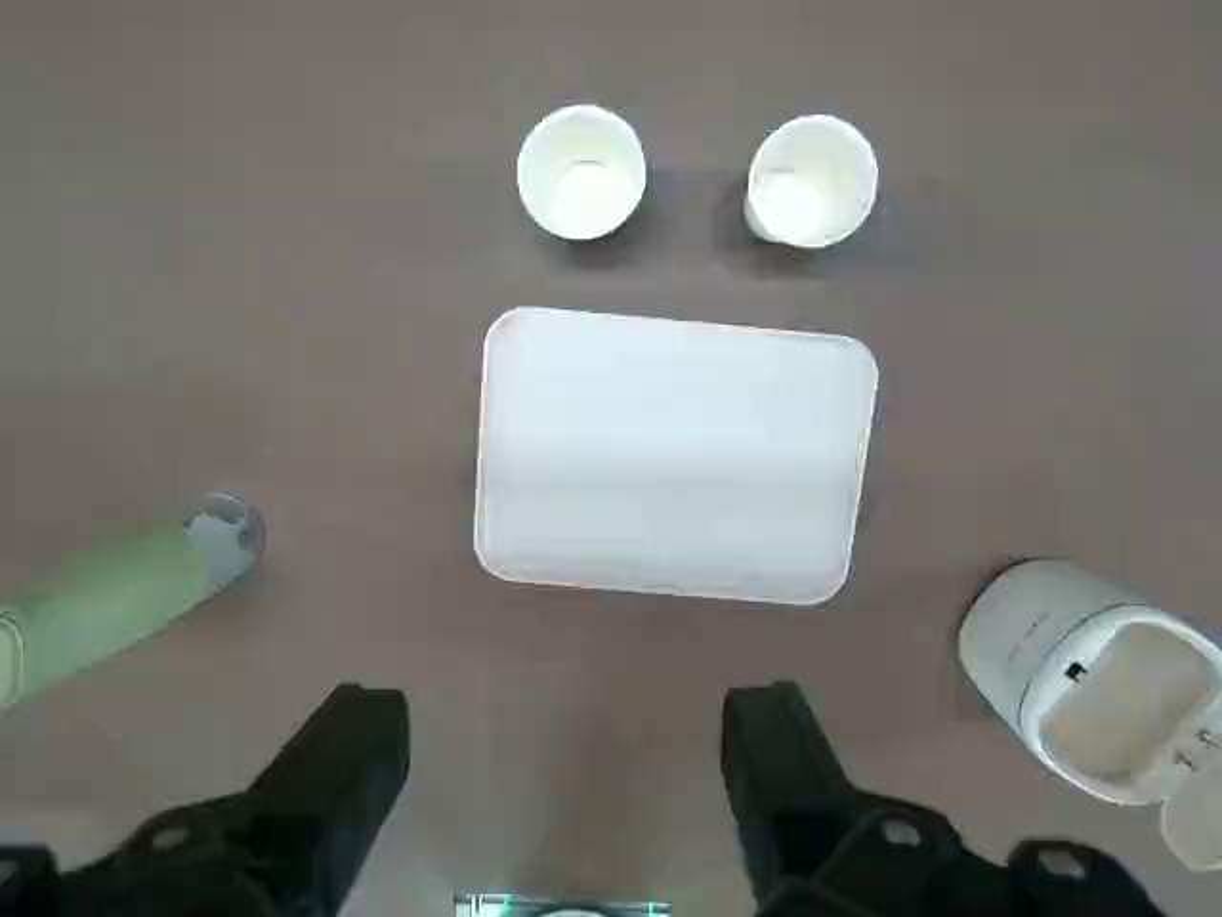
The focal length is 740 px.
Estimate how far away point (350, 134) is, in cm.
54.9
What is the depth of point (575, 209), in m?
0.56
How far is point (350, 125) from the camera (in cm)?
54.8
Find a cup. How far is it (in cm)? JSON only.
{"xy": [583, 170], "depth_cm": 55.1}
